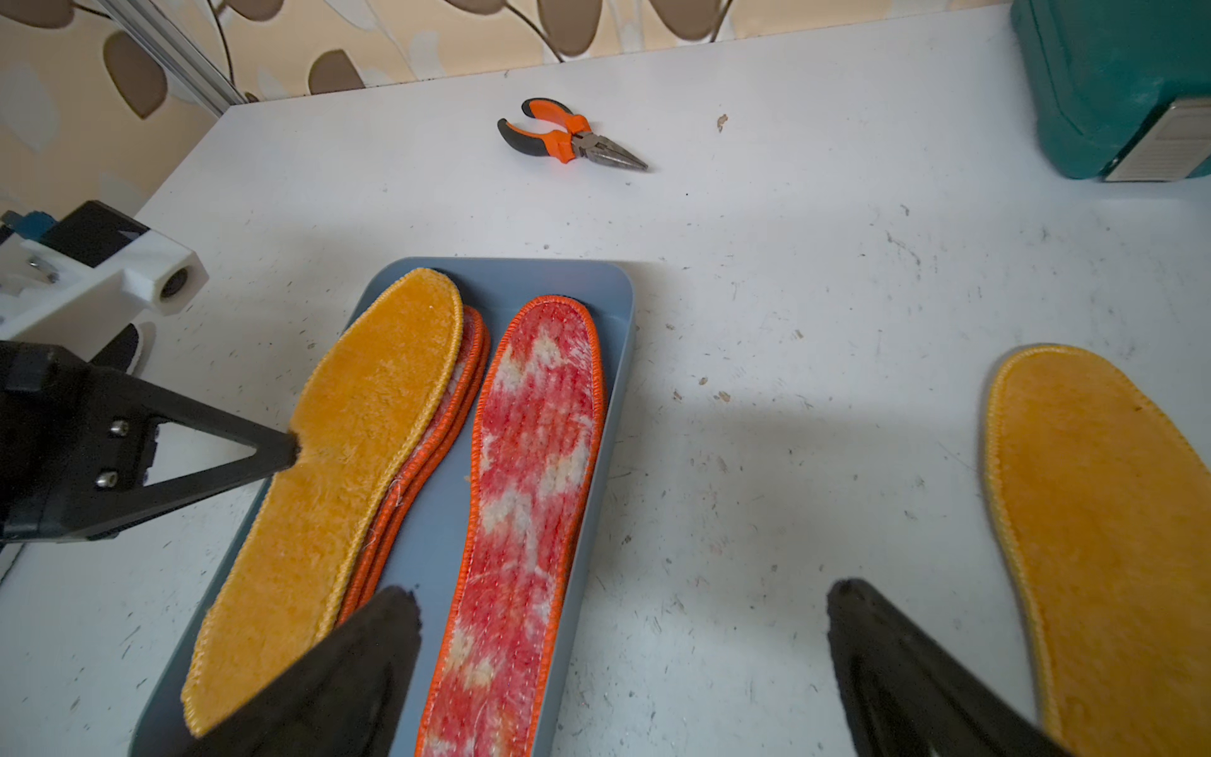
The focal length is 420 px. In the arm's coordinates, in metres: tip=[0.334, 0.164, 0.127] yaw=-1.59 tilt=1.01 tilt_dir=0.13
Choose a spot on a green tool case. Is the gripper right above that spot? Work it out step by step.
Green tool case: pixel (1116, 74)
Where the gripper would land: (674, 625)
Offset right in the image: about 0.241 m
Offset up in the image: about 0.224 m
Image right, in the arm's axes = (cos(yaw), sin(yaw)) = (cos(-1.59), sin(-1.59)) = (-0.019, -1.000)
Image up, in the arm's axes = (-sin(yaw), cos(yaw)) = (1.000, -0.019)
Move = offset right * image right + offset up * image up = 0.241 * (-0.019, -1.000) + 0.224 * (1.000, -0.019) = (0.219, -0.245) m
Target = tip + move = (0.334, 0.164) + (0.219, -0.245) = (0.553, -0.081) m
Distance to move = sqrt(0.219^2 + (-0.245)^2) = 0.329 m
Lined up (within 0.02 m)? 0.329 >= 0.02, so no
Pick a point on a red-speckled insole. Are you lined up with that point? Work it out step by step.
Red-speckled insole: pixel (540, 419)
Where the gripper would land: (674, 625)
Offset right in the image: about -0.065 m
Offset up in the image: about 0.091 m
Image right, in the arm's axes = (cos(yaw), sin(yaw)) = (cos(-1.59), sin(-1.59)) = (-0.019, -1.000)
Image up, in the arm's axes = (-sin(yaw), cos(yaw)) = (1.000, -0.019)
Move = offset right * image right + offset up * image up = -0.065 * (-0.019, -1.000) + 0.091 * (1.000, -0.019) = (0.092, 0.063) m
Target = tip + move = (0.334, 0.164) + (0.092, 0.063) = (0.426, 0.227) m
Distance to move = sqrt(0.092^2 + 0.063^2) = 0.112 m
Lined up (within 0.02 m)? 0.112 >= 0.02, so no
